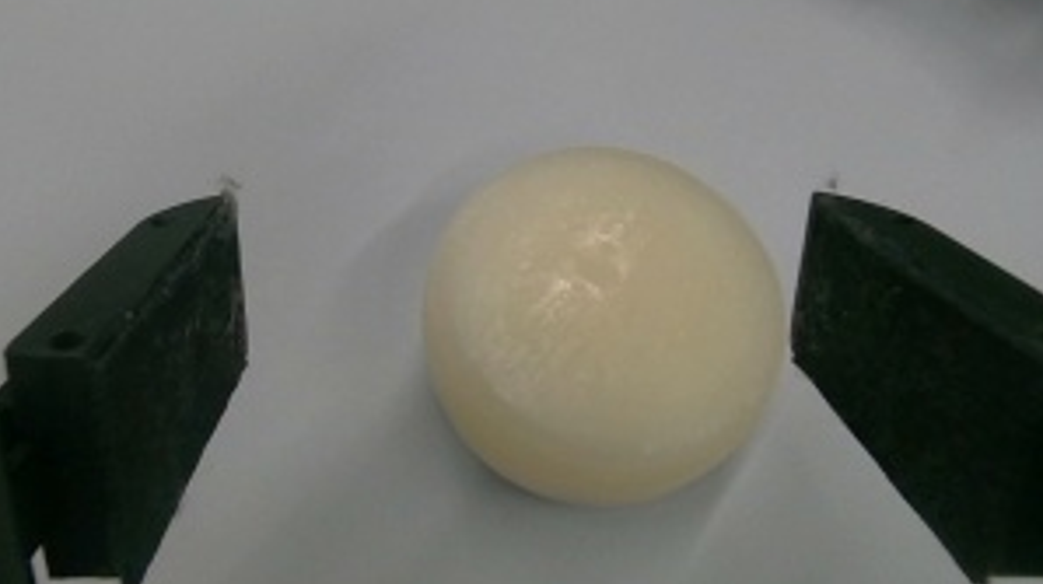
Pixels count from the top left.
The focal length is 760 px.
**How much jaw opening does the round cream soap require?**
0.064 m.

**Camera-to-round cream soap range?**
0.137 m.

